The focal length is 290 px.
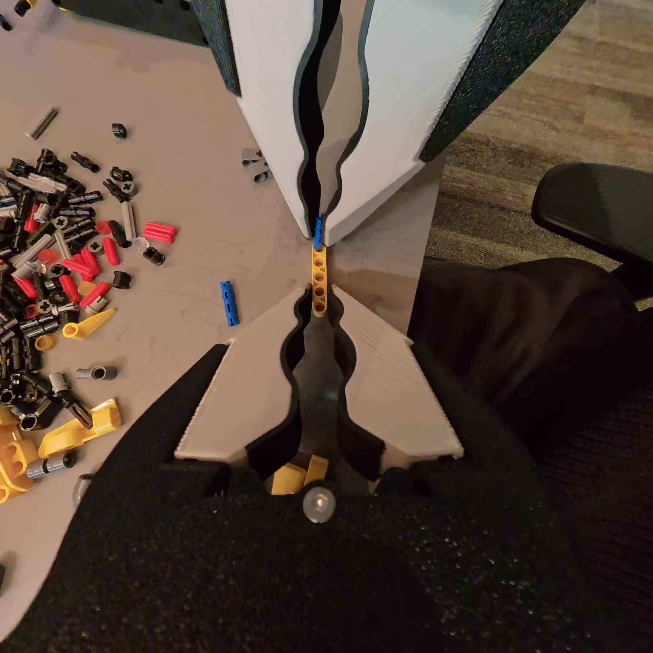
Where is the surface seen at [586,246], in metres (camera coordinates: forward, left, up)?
(0.274, -0.242, 0.076)

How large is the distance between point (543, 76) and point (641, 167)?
49.1 centimetres

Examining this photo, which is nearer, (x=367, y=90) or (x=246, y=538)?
(x=246, y=538)

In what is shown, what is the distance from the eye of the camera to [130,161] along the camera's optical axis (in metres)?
0.168

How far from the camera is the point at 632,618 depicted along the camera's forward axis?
0.134 meters

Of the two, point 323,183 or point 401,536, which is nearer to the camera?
point 401,536

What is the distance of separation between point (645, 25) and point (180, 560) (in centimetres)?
212.5

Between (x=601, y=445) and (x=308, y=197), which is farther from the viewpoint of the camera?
(x=601, y=445)

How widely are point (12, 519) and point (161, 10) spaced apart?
28.3cm

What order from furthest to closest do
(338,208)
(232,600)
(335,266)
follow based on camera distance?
(335,266) > (338,208) > (232,600)

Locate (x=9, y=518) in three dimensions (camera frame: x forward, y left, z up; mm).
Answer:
(132, 143, -86)

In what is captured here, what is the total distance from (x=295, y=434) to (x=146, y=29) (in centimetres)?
26.9

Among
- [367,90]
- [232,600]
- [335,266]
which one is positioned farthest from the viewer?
[335,266]

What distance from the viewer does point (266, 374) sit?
3.31 inches

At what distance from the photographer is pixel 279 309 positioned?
0.372 ft

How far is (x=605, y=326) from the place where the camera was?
253mm

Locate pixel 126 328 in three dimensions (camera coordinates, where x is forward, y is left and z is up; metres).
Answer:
(0.149, 0.103, 0.000)

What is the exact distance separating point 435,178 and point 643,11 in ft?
6.526

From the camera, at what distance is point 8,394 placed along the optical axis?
0.137m

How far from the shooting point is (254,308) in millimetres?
154

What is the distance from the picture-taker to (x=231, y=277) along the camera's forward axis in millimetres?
156

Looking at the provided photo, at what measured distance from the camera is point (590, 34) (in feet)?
3.742

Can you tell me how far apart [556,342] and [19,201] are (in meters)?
0.384
